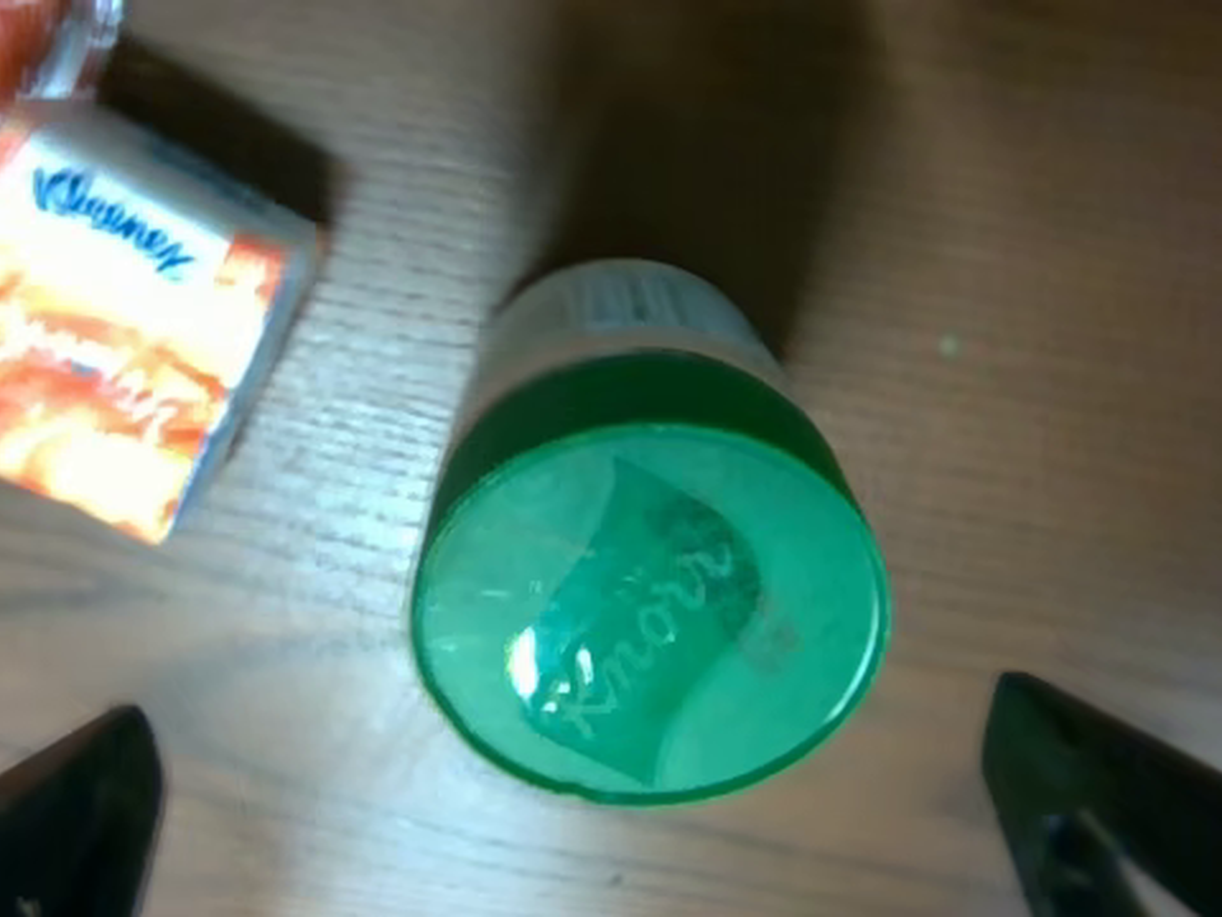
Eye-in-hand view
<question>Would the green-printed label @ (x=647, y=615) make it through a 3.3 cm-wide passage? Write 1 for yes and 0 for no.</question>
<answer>1</answer>
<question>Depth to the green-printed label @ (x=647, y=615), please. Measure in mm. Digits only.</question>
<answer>96</answer>
